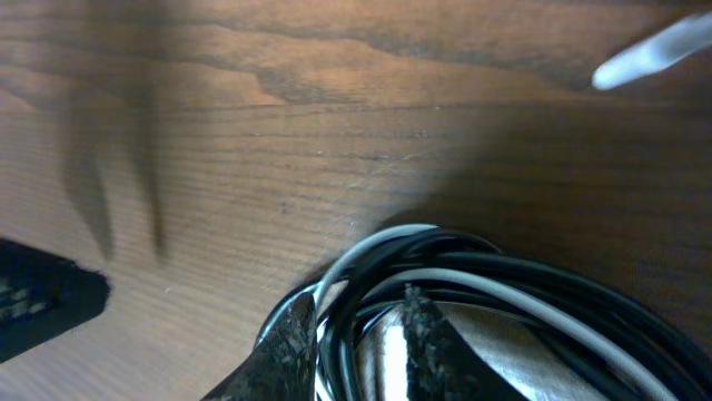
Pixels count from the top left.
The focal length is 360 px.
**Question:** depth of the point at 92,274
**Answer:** Approximately 13.4 centimetres.

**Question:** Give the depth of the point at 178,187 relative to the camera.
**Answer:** Approximately 15.1 centimetres.

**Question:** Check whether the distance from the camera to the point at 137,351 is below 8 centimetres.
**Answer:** No.

